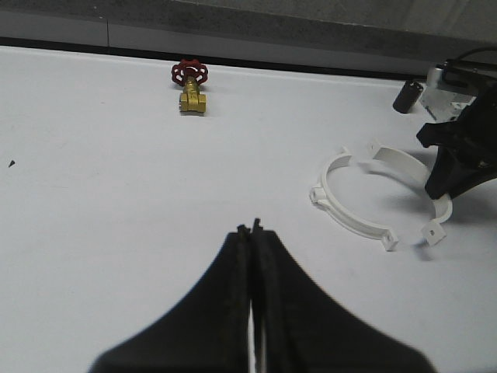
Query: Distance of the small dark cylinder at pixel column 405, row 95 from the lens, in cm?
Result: 61.2 cm
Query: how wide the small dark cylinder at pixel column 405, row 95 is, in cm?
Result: 3.0 cm
